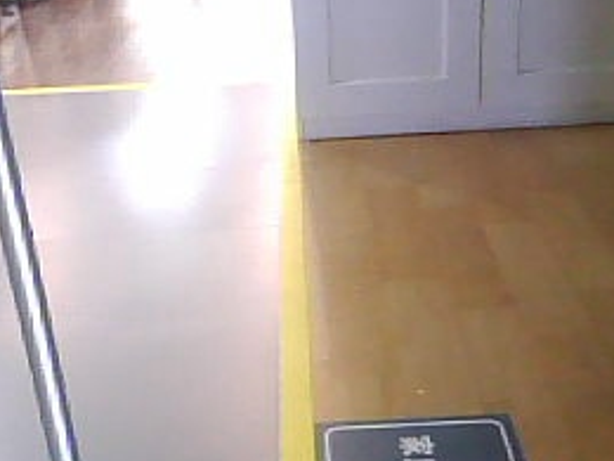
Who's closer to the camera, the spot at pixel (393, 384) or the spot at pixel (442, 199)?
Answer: It looks like the spot at pixel (393, 384) is nearer.
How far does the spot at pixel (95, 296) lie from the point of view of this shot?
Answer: The spot at pixel (95, 296) sits about 2.32 m away.
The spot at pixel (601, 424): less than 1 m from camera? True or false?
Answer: False
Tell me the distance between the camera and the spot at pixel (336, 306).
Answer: Roughly 2.21 m from the viewpoint.
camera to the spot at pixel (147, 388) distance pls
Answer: Close to 1.99 m.
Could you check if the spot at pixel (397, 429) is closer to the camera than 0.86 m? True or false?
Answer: False
